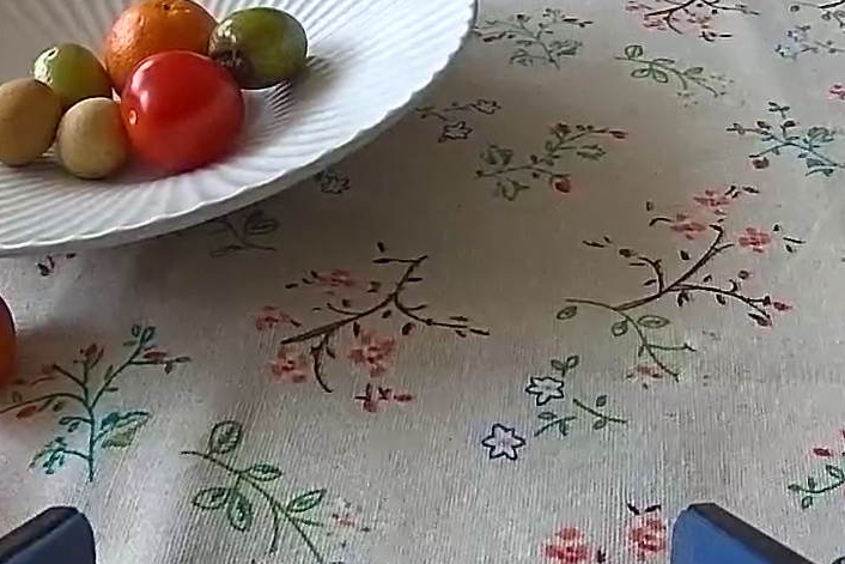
For the shortest reach from an image edge to the green fruit at pixel (259, 46), should the arm enter from the left or right edge?
[a] right
[b] left
=> b
Which vertical edge of the picture, left or right, is furthest from the red tomato at pixel (180, 99)?
[a] left
[b] right
=> b
